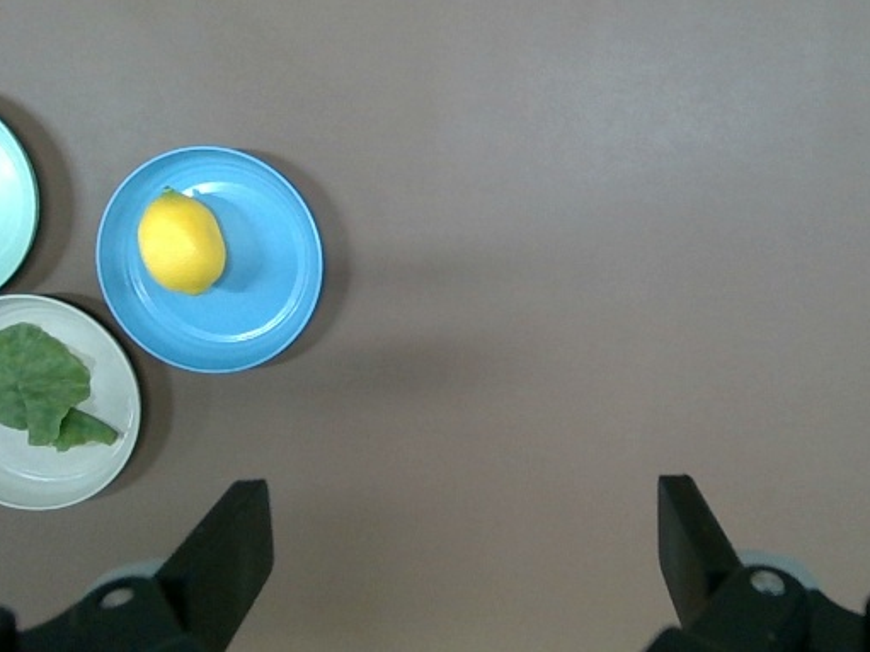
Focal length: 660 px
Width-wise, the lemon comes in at 0.078 meters.
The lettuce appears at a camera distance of 0.589 meters.
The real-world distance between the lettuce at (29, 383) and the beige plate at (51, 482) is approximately 0.094 meters.
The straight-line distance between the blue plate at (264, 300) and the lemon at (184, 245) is 0.085 meters.
